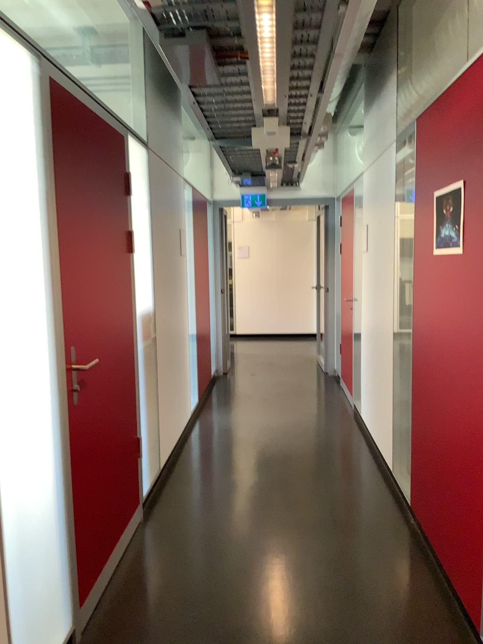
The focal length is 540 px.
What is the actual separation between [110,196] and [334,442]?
2.62 m

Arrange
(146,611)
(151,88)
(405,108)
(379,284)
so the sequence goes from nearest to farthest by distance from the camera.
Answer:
(146,611) < (405,108) < (379,284) < (151,88)

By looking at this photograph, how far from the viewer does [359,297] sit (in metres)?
4.59

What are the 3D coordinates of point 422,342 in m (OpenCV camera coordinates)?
(0.89, 0.11, 2.66)

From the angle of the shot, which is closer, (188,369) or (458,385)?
(458,385)

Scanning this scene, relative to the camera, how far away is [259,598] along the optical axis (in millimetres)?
2311

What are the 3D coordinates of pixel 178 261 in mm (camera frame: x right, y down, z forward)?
(-524, -480, 4402)

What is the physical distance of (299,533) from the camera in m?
2.84

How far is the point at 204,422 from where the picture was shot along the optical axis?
15.9 ft

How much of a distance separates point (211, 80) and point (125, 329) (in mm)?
1308

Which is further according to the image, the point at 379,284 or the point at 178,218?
the point at 178,218

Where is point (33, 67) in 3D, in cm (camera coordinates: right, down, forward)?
(-68, -82, 175)

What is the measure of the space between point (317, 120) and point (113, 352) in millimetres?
1900

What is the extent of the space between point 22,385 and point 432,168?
1937 millimetres

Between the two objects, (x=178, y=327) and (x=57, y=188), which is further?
(x=178, y=327)

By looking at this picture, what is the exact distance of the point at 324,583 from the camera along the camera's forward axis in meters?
2.41

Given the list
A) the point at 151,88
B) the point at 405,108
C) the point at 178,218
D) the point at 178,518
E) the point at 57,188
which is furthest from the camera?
the point at 178,218

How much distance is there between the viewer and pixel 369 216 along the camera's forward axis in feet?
13.6

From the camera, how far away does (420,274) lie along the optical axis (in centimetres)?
268

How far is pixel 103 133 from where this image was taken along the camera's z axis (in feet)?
7.95

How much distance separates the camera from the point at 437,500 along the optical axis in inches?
94.1

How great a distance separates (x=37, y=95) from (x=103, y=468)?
1.55 metres

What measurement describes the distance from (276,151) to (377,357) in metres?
1.66
